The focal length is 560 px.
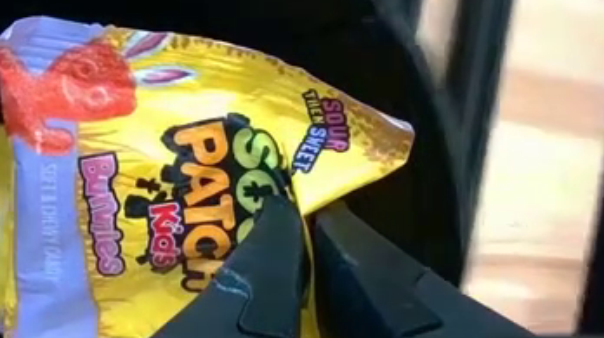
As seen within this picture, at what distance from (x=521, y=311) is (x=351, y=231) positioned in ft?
0.943

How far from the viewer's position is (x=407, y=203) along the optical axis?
15.5 centimetres

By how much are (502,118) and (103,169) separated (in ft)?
0.846

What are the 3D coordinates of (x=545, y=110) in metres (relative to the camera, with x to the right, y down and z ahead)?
(0.139, -0.034, 0.331)

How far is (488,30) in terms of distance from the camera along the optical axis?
11.55 inches

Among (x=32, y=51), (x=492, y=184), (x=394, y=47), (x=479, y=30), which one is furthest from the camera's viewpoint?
(x=492, y=184)

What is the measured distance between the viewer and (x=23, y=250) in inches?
4.32

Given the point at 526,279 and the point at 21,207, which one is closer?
the point at 21,207

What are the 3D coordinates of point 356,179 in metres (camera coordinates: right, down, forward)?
(0.010, 0.002, 0.107)

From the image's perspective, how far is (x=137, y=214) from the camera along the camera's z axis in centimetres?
10.9

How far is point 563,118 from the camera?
0.338 metres

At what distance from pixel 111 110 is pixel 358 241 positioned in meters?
0.055

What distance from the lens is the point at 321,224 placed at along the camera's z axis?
0.093 m

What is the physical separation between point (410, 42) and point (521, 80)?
0.215 metres

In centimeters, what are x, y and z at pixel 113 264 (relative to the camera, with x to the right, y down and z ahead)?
(-3.7, 1.9, 11.0)

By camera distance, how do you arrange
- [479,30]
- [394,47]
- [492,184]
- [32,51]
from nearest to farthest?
1. [32,51]
2. [394,47]
3. [479,30]
4. [492,184]

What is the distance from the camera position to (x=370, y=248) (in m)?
0.084

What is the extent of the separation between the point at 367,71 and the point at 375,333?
0.086 meters

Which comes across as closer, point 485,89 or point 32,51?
point 32,51

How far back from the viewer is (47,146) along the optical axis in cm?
10.7

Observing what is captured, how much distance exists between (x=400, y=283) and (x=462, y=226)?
75 millimetres

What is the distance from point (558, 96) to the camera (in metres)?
0.334

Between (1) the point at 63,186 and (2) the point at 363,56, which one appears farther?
(2) the point at 363,56
